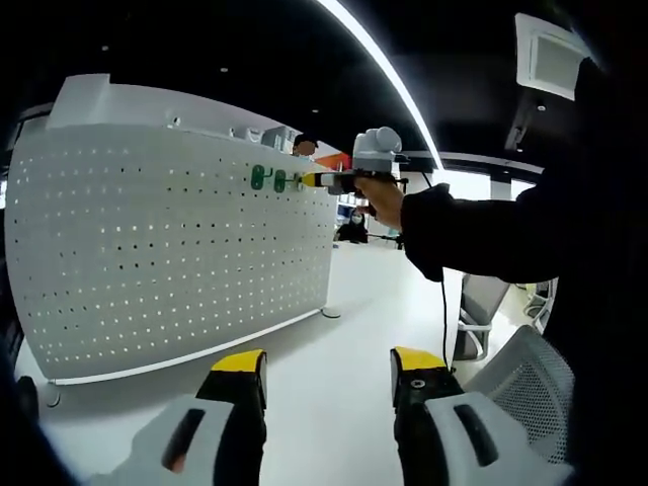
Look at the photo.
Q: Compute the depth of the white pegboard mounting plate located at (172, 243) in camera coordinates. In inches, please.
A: Approx. 9.9 in.
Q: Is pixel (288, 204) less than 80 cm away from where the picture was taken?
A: Yes.
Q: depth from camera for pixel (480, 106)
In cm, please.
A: Approx. 202.8 cm.
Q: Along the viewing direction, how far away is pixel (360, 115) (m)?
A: Approx. 3.257 m.
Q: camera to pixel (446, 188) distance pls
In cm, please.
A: Approx. 28.6 cm.
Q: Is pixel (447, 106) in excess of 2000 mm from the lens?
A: Yes.
